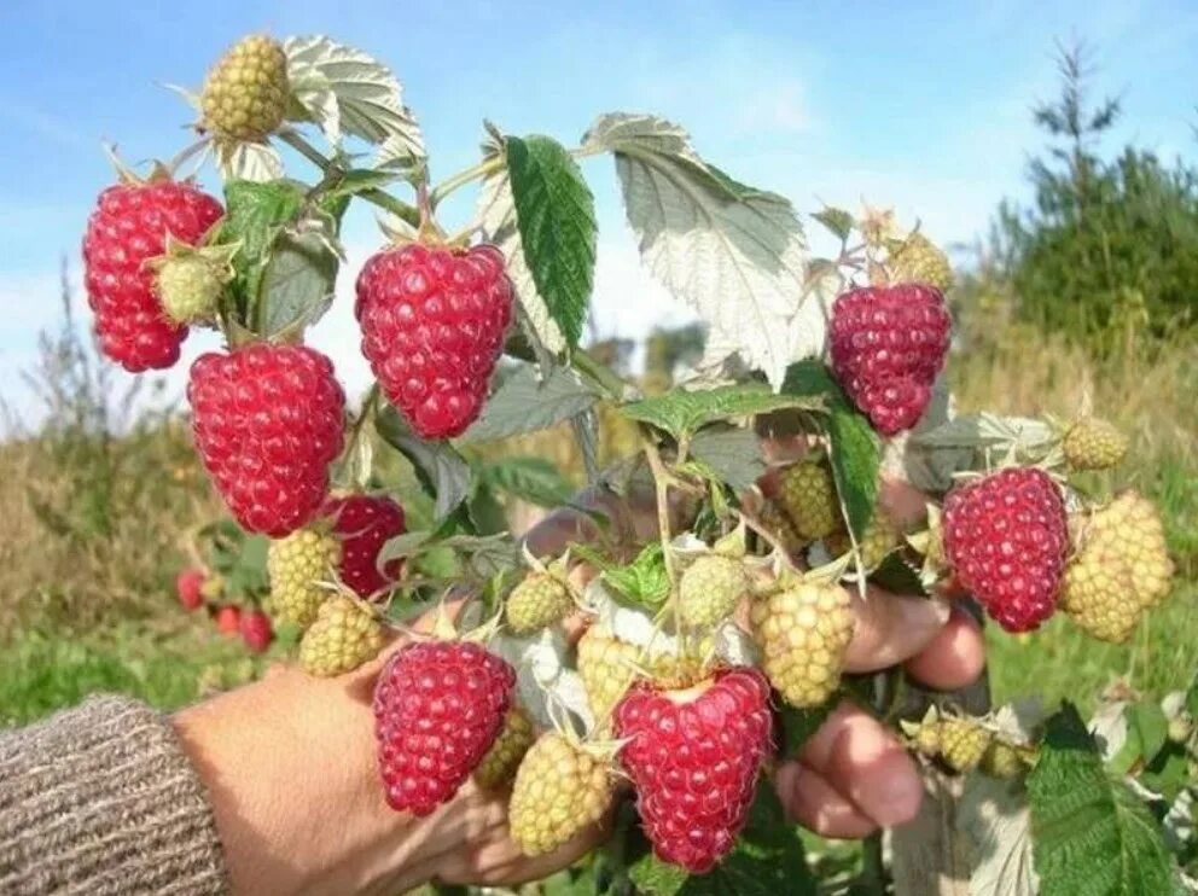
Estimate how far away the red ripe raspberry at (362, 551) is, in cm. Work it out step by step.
Edge pixels: (363, 493), (363, 598)
True size ≈ 2.2 cm
Apparent size = 598 − 493 = 105 px
Focal length ≈ 990 px
Distance from the camera = focal length × true size / apparent size = 990 × 2.2 / 105 = 20.7 cm
